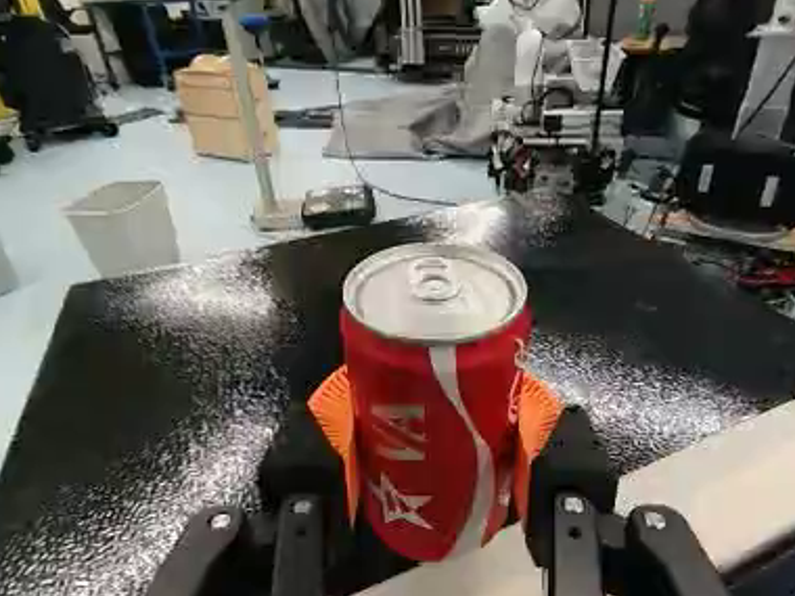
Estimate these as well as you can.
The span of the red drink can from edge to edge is 5 centimeters.
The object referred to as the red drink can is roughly 11 centimeters long.
